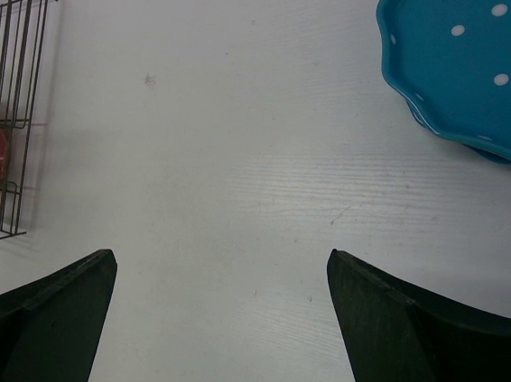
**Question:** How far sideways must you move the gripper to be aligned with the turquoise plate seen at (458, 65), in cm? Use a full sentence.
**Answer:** To line the gripper up with the turquoise plate seen at (458, 65), it needs to move 15.3 cm to the right.

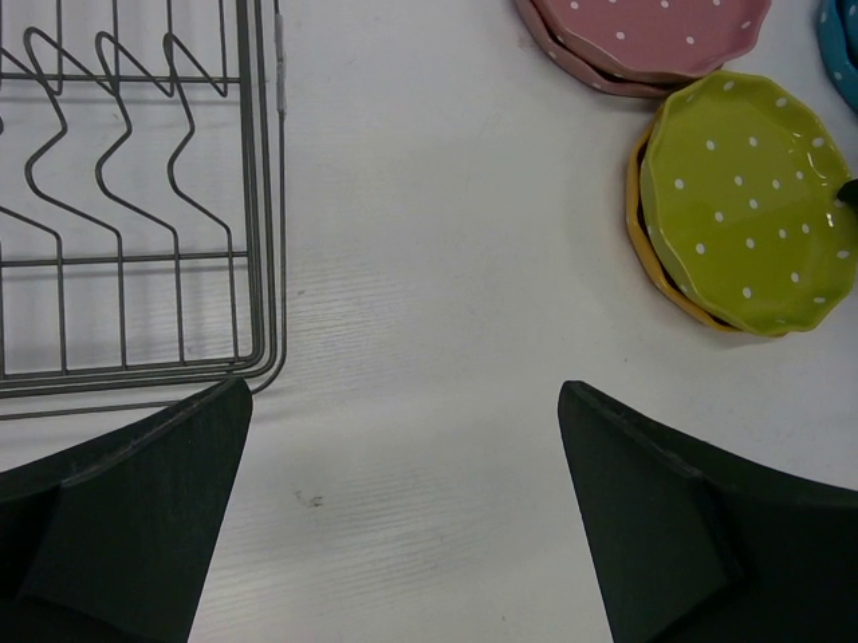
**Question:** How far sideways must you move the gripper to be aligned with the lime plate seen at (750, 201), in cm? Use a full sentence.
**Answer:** To line the gripper up with the lime plate seen at (750, 201), it needs to move 24.1 cm to the right.

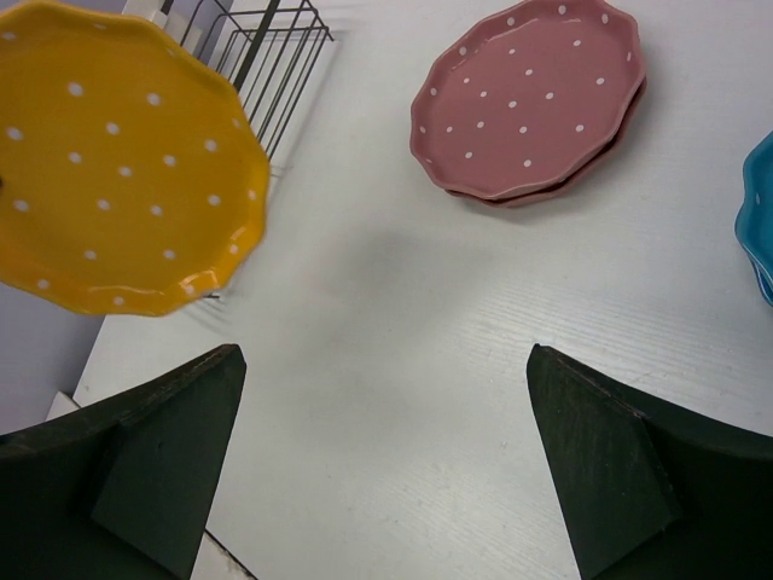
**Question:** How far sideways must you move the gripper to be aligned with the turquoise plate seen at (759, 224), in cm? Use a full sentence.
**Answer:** To line the gripper up with the turquoise plate seen at (759, 224), it needs to move 21.9 cm to the right.

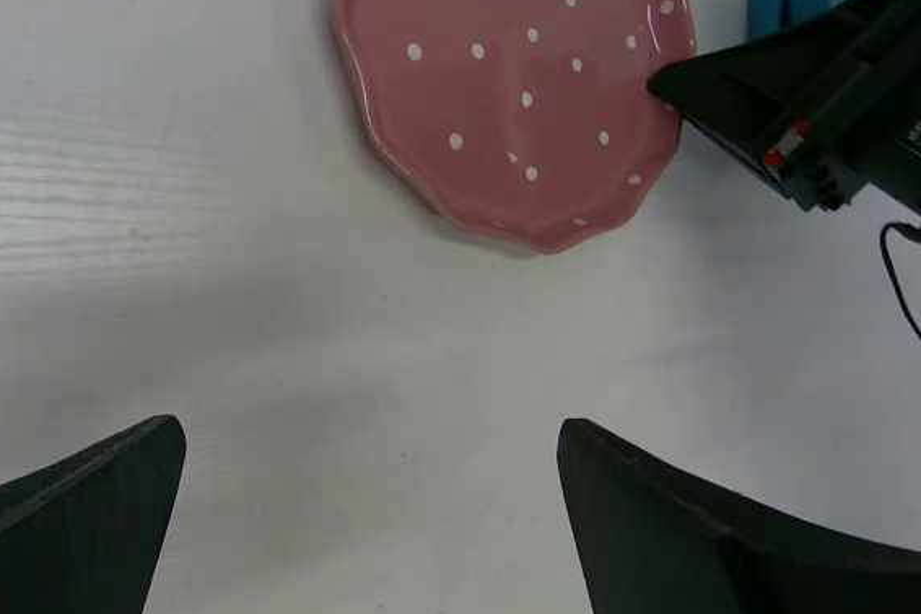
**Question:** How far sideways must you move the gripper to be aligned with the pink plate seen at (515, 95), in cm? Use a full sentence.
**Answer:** To line the gripper up with the pink plate seen at (515, 95), it needs to move 6.0 cm to the right.

